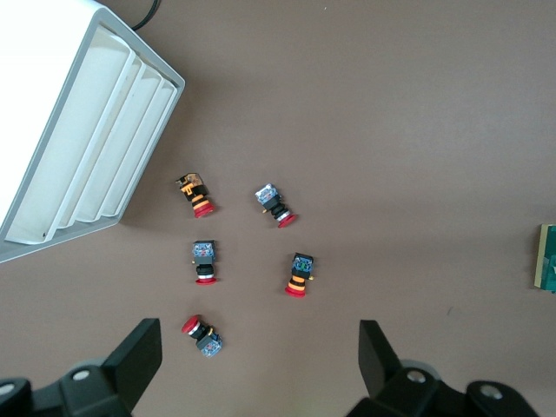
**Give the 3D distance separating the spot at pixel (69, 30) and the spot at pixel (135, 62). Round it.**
11 centimetres

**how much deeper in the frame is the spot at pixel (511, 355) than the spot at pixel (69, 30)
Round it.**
34 centimetres

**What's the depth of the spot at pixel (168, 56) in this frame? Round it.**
59 centimetres

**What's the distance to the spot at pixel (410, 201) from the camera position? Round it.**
62 centimetres

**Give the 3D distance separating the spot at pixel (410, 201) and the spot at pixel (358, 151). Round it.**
13 centimetres

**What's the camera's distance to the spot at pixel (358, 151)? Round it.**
61 centimetres

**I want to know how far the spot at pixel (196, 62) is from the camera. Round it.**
59 centimetres

